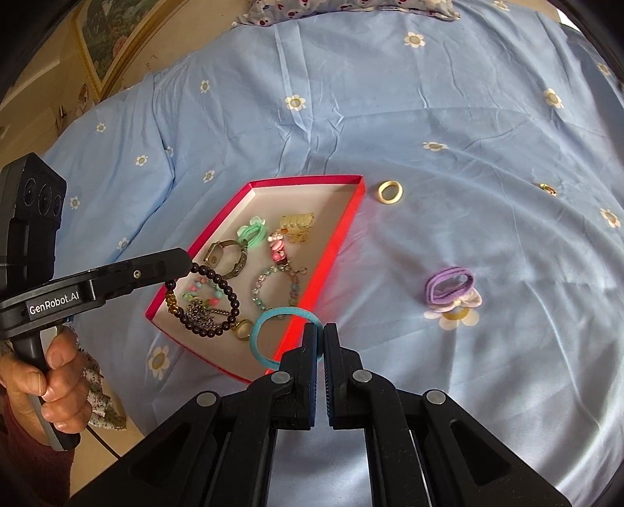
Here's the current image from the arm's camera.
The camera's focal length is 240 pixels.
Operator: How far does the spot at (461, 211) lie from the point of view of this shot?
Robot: About 23.9 centimeters
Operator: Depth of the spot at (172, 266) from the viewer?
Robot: About 13.6 centimeters
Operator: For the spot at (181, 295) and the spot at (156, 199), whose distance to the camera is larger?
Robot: The spot at (156, 199)
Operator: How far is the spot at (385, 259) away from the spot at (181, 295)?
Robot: About 27.0 centimeters
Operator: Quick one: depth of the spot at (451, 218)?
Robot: About 23.9 centimeters
